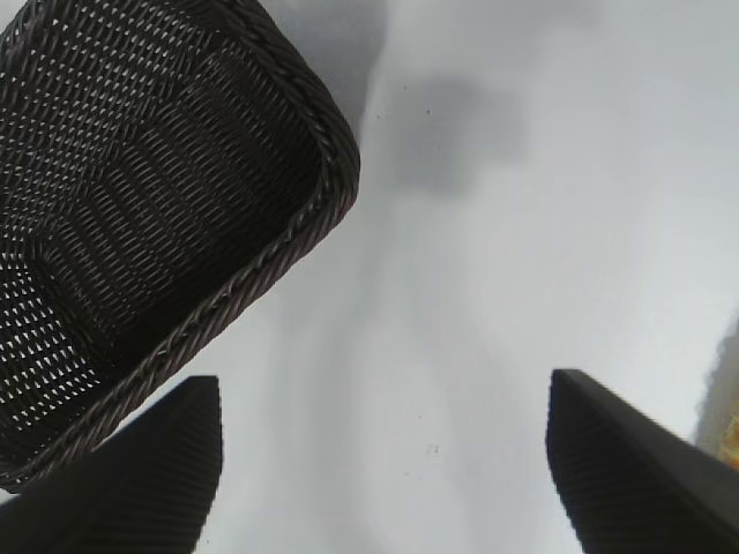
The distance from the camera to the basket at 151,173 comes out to 36.2 cm.
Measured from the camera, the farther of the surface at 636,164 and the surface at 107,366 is the surface at 107,366.
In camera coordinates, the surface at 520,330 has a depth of 30.3 cm.
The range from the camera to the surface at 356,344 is 32.7 cm.
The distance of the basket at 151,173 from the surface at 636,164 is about 27.2 cm.
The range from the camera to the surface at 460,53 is 31.5 cm.
